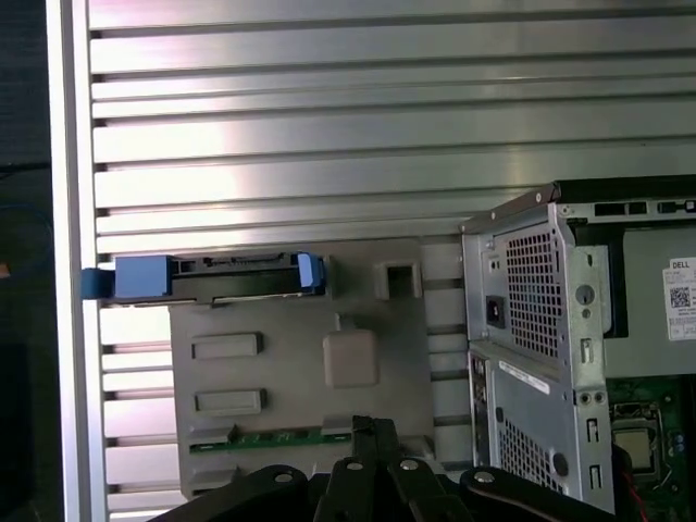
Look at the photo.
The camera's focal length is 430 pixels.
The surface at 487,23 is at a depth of 39 centimetres.
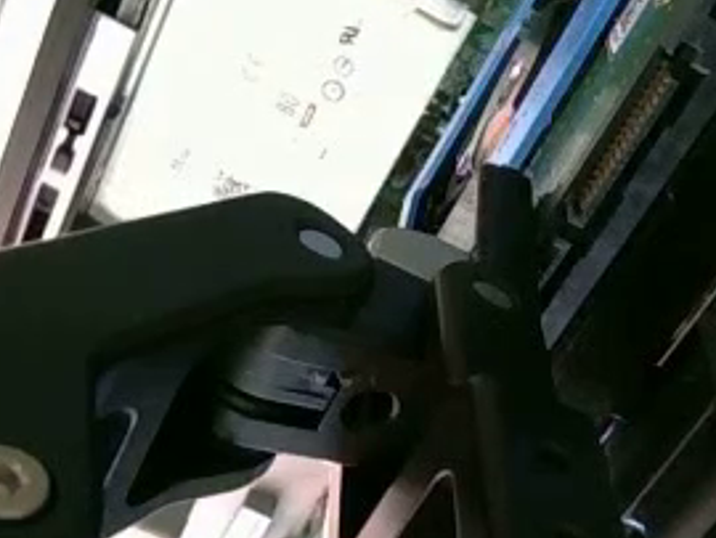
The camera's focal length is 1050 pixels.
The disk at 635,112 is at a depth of 13 centimetres.
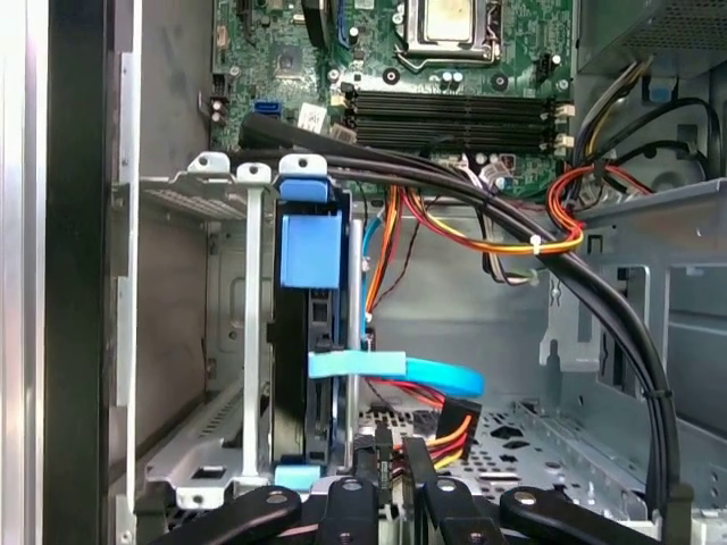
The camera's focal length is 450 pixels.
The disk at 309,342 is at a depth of 17 centimetres.
